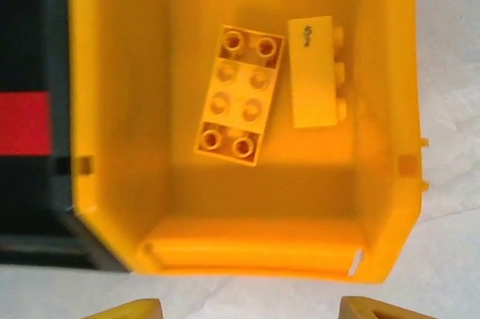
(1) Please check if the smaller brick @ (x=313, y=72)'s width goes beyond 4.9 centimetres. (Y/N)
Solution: N
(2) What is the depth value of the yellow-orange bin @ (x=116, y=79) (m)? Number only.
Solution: 0.158
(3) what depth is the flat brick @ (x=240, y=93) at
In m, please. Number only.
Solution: 0.189
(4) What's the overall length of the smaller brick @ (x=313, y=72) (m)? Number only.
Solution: 0.047
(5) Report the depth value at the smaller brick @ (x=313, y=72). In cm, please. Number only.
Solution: 17.3
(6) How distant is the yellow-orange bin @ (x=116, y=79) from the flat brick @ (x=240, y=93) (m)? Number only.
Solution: 0.058
